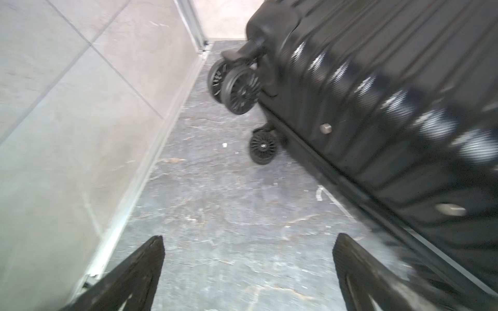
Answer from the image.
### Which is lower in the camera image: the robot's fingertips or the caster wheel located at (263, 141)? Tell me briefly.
In the camera image, the robot's fingertips appear lower than the caster wheel located at (263, 141).

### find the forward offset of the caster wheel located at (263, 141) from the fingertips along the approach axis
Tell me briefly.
8.6 in along the approach axis.

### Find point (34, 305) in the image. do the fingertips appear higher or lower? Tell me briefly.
In the image, the fingertips appear higher than point (34, 305).

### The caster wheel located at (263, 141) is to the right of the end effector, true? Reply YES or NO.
YES

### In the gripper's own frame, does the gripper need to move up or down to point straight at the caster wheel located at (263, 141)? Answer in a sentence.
Move down.

